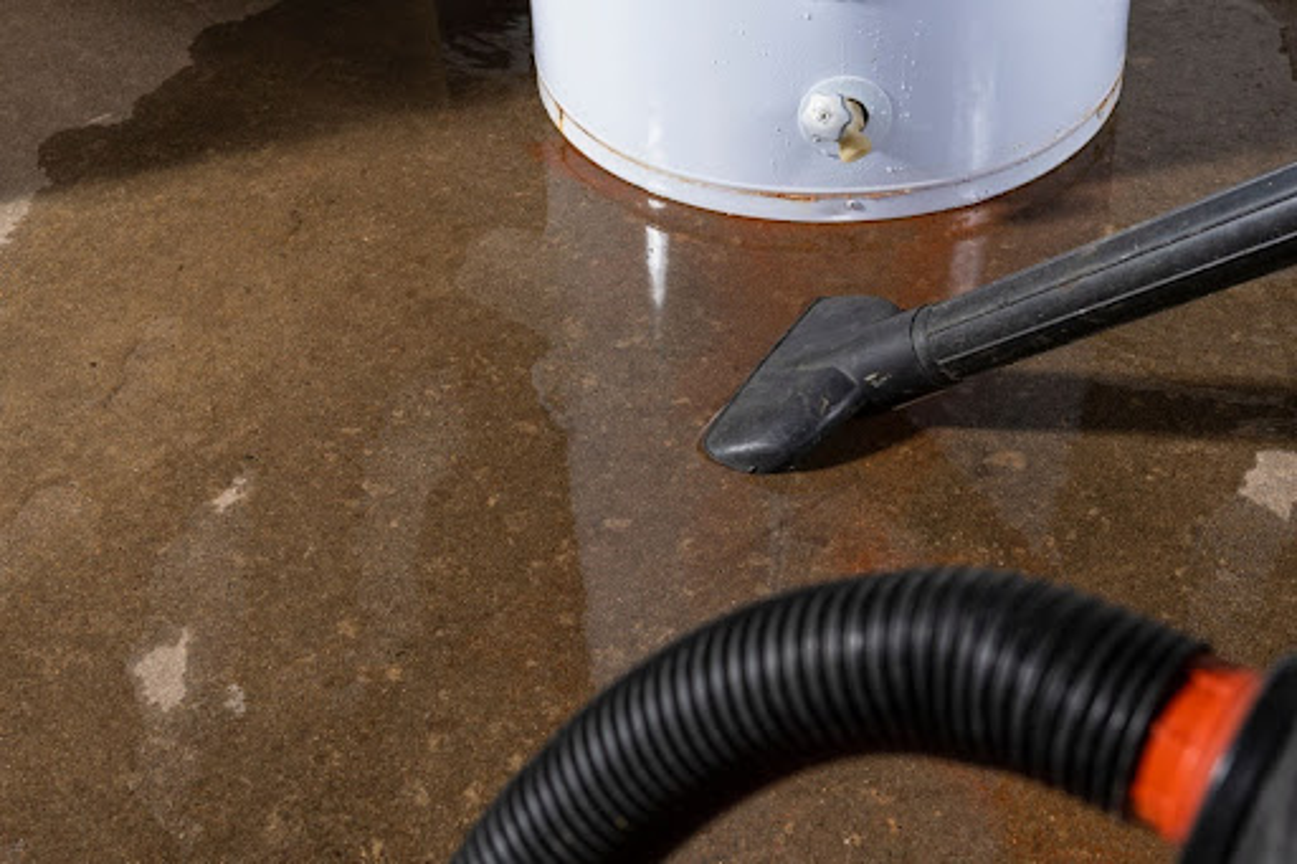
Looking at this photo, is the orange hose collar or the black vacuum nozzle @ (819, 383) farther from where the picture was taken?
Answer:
the black vacuum nozzle
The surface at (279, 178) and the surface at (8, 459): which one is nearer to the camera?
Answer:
the surface at (8, 459)
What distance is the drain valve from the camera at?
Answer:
166 centimeters
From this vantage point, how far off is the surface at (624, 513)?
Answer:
153 centimeters
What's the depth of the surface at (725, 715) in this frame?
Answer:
110 centimeters
